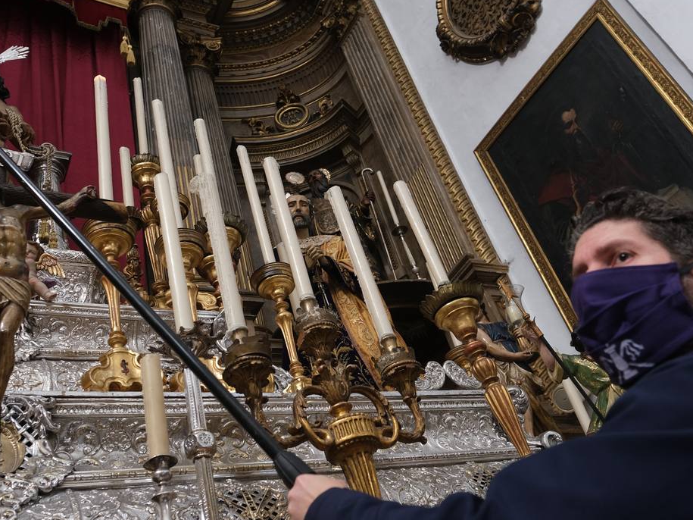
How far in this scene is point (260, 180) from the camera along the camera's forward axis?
25.8ft

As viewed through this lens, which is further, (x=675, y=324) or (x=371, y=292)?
(x=371, y=292)

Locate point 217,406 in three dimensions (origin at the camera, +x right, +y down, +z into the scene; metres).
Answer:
(-0.32, 0.37, 1.73)

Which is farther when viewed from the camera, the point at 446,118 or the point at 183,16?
the point at 183,16

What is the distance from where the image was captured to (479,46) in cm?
537

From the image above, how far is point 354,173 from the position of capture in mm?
7781

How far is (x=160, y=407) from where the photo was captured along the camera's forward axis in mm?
1234

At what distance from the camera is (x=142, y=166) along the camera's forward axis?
7.54ft

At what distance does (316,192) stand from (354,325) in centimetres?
243

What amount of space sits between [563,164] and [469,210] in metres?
0.98

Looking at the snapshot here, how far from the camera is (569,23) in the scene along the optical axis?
15.4 ft

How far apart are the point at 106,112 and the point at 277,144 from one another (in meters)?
5.58

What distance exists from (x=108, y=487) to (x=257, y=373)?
45 cm

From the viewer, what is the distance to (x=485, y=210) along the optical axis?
5.33 metres

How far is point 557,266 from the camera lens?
178 inches

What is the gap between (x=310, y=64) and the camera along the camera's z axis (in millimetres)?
8406

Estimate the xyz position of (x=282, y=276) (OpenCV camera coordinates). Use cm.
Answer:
(-18, 5, 191)

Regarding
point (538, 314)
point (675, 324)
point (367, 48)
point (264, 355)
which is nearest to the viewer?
point (675, 324)

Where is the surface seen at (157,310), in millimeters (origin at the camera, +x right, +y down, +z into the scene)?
(-639, 171, 2331)

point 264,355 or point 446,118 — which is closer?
point 264,355

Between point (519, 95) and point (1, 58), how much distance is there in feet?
11.1

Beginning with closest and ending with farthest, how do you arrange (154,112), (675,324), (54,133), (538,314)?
(675,324) < (154,112) < (538,314) < (54,133)

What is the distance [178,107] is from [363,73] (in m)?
1.93
